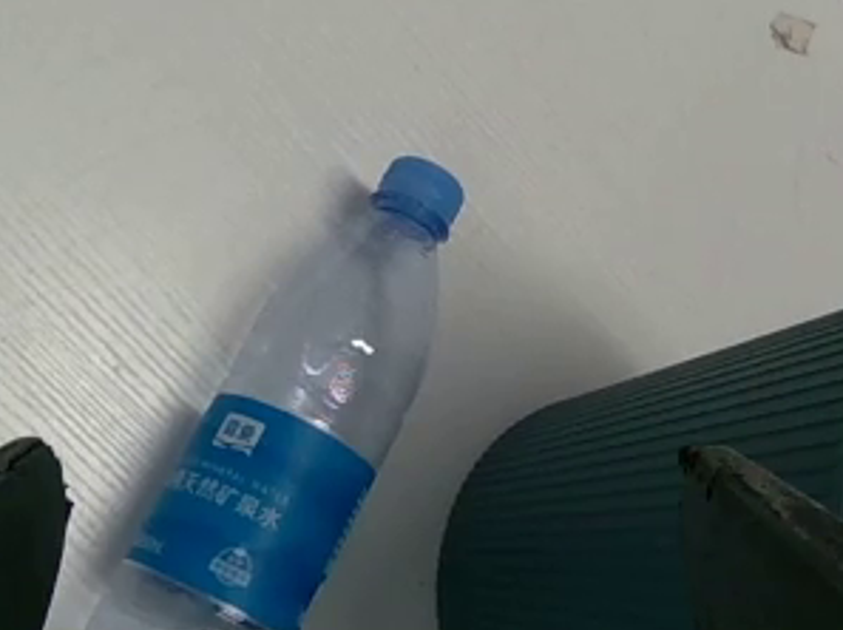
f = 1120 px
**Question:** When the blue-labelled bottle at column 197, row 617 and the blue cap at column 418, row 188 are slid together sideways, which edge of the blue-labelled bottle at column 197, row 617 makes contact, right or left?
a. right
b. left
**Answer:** a

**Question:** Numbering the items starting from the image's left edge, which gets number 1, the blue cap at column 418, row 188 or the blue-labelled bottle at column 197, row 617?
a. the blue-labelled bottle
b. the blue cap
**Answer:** a

